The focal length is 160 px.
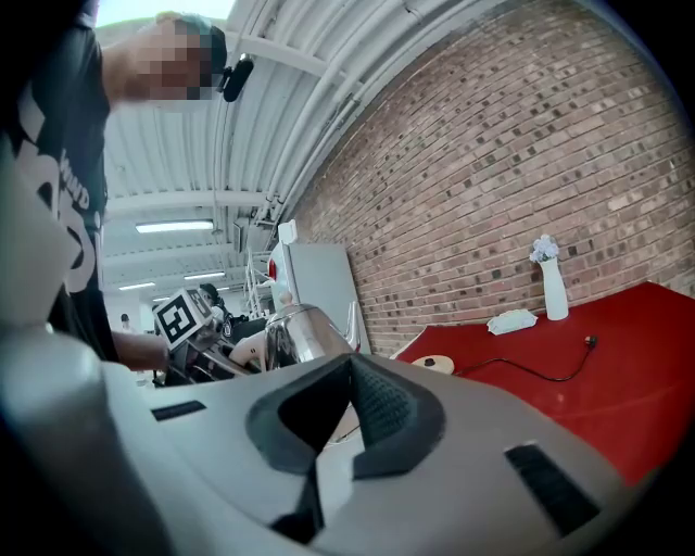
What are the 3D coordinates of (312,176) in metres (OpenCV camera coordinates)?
(-0.455, -1.236, 1.861)

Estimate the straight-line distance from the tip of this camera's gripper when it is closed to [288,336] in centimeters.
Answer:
11.8

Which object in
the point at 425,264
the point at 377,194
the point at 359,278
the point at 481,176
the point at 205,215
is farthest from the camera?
the point at 205,215

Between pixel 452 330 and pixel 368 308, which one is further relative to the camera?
pixel 368 308

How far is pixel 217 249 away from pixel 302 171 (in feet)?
10.660

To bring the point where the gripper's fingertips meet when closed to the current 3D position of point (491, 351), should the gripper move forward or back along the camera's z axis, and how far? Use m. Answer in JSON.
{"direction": "forward", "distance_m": 0.333}

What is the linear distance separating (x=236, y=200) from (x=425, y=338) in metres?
2.853

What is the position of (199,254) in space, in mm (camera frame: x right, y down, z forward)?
(-3683, -491, 3214)

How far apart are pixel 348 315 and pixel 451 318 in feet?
2.388

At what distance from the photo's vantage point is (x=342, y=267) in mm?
1339

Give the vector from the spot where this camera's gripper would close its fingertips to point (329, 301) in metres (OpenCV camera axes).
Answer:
(-0.130, 0.143, 1.075)

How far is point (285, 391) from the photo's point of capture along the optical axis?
61 mm

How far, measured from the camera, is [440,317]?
2.897 feet

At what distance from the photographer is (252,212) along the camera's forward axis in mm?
2698

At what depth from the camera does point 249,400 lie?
0.164 feet

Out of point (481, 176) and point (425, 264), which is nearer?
point (481, 176)

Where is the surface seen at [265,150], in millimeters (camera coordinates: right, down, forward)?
(-1013, -1520, 1597)

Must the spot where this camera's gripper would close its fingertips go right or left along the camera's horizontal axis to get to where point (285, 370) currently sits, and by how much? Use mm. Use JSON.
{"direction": "left", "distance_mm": 28}

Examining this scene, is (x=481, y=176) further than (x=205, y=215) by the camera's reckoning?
No

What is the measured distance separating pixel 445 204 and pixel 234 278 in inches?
193.14

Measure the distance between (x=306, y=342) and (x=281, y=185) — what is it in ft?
7.711

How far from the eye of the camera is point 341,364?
9.3cm

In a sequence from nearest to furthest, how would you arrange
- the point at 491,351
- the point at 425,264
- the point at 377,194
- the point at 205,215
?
the point at 491,351 < the point at 425,264 < the point at 377,194 < the point at 205,215

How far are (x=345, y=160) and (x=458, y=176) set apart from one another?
3.463 feet

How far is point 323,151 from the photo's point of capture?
1535 millimetres

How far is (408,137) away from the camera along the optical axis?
0.853 meters

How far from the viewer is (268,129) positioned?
4.425 ft
